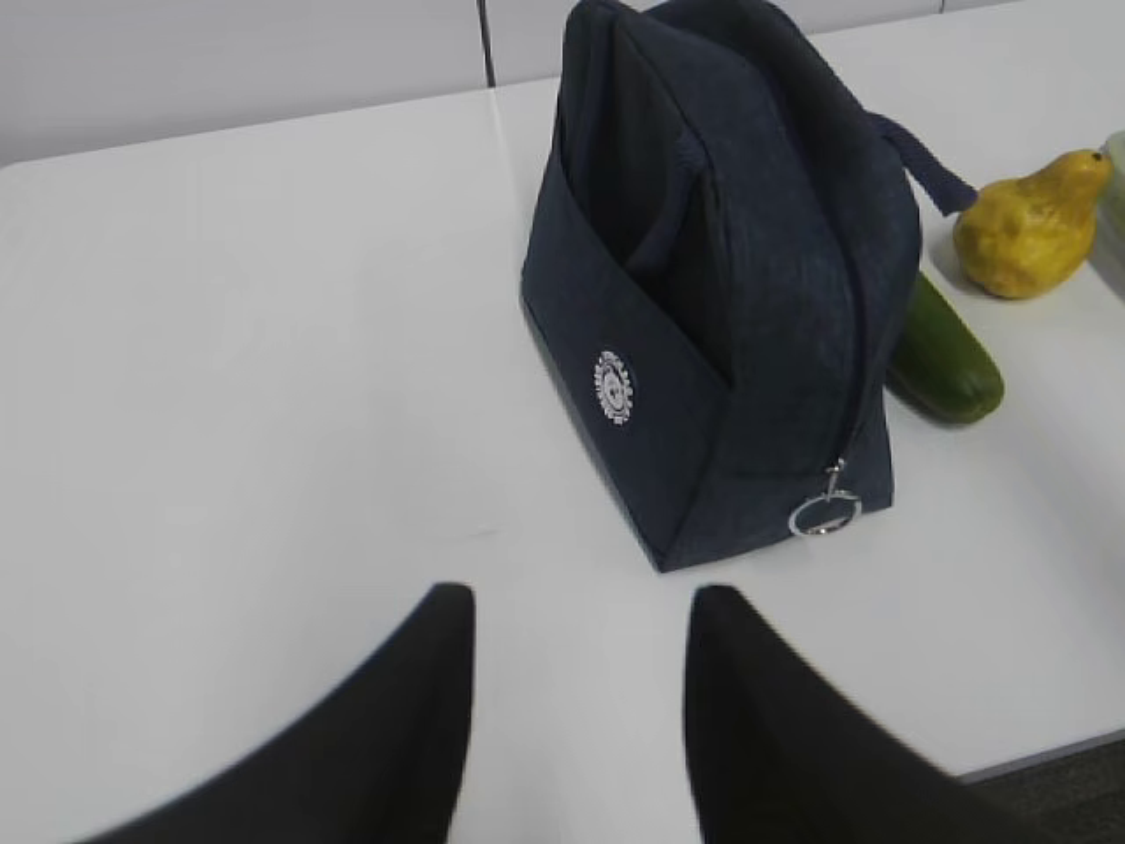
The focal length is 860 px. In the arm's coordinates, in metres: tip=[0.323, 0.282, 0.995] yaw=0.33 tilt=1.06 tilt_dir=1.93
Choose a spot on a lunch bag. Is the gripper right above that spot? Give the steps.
Lunch bag: pixel (721, 268)
Where the gripper would land: below the picture
Gap right in the picture ≈ 0.046 m
Gap up in the picture ≈ 0.166 m
Picture right, in the arm's axes = (cos(yaw), sin(yaw)) = (cos(0.33), sin(0.33)) = (0.946, 0.324)
Picture up, in the arm's axes = (-sin(yaw), cos(yaw)) = (-0.324, 0.946)
Move = gap right × picture right + gap up × picture up = 0.046 × (0.946, 0.324) + 0.166 × (-0.324, 0.946) = (-0.010, 0.172) m
New position = tip + move = (0.323, 0.282) + (-0.010, 0.172) = (0.313, 0.454) m
Distance to move = √((-0.010)² + 0.172²) = 0.172 m
Lined up (within 0.02 m)? 0.172 ≥ 0.02, so no
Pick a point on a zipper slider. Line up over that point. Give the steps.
Zipper slider: pixel (830, 510)
Where the gripper would land: below the picture
Gap right in the picture ≈ 0.104 m
Gap up in the picture ≈ 0.148 m
Picture right, in the arm's axes = (cos(yaw), sin(yaw)) = (cos(0.33), sin(0.33)) = (0.946, 0.324)
Picture up, in the arm's axes = (-sin(yaw), cos(yaw)) = (-0.324, 0.946)
Move = gap right × picture right + gap up × picture up = 0.104 × (0.946, 0.324) + 0.148 × (-0.324, 0.946) = (0.050, 0.174) m
New position = tip + move = (0.323, 0.282) + (0.050, 0.174) = (0.373, 0.456) m
Distance to move = √(0.050² + 0.174²) = 0.181 m
Lined up already (within 0.02 m)? 0.181 ≥ 0.02, so no
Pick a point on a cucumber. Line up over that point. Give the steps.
Cucumber: pixel (943, 370)
Where the gripper would land: below the picture
Gap right in the picture ≈ 0.178 m
Gap up in the picture ≈ 0.238 m
Picture right, in the arm's axes = (cos(yaw), sin(yaw)) = (cos(0.33), sin(0.33)) = (0.946, 0.324)
Picture up, in the arm's axes = (-sin(yaw), cos(yaw)) = (-0.324, 0.946)
Move = gap right × picture right + gap up × picture up = 0.178 × (0.946, 0.324) + 0.238 × (-0.324, 0.946) = (0.091, 0.283) m
New position = tip + move = (0.323, 0.282) + (0.091, 0.283) = (0.414, 0.565) m
Distance to move = √(0.091² + 0.283²) = 0.297 m
Lined up already (within 0.02 m)? 0.297 ≥ 0.02, so no
